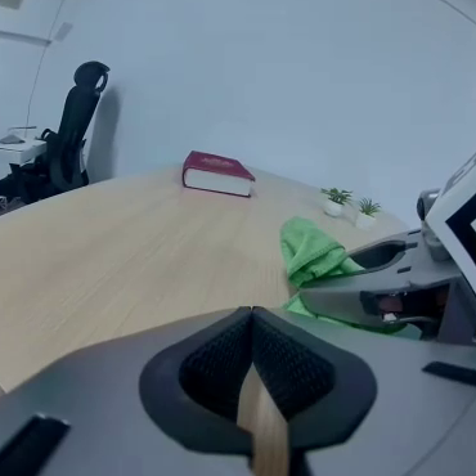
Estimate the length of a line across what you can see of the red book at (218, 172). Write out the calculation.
Actual span ≈ 17.2 cm
Edges: (183, 167), (254, 179)
Apparent span = sqrt((254 - 183)^2 + (179 - 167)^2) = 72 px
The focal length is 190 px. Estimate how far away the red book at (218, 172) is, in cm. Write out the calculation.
Distance = focal length * actual span / apparent span = 190 * 17.2 / 72 = 45.4 cm
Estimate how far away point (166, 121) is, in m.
1.057
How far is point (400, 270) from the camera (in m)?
0.101
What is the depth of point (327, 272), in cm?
15.4
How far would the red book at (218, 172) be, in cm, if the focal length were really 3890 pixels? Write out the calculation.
Distance = focal length * actual span / apparent span = 3890 * 17.2 / 72 = 929.3 cm
